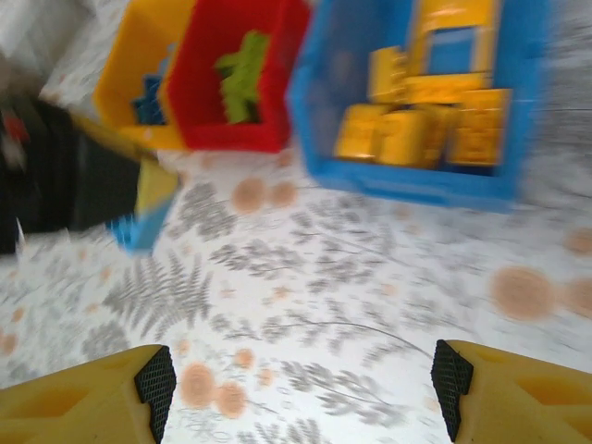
gap fingertips the blue container at (348, 28) ... 27.7 cm
left or right the red container at (218, 27) ... left
the red container at (218, 27) distance along gripper axis ... 39.3 cm
